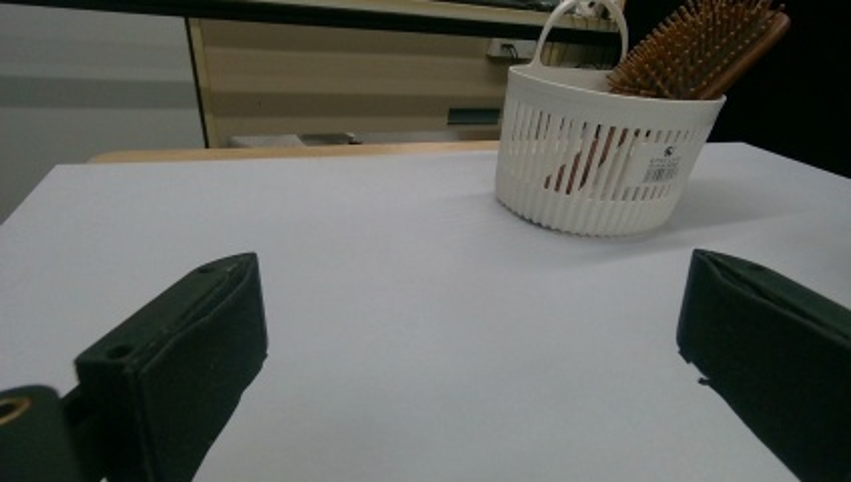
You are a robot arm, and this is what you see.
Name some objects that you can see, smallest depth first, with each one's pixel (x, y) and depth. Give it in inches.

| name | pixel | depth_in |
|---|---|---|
| white plastic basket | [579, 157] | 11.3 |
| brown wooden hairbrush | [701, 49] | 12.6 |

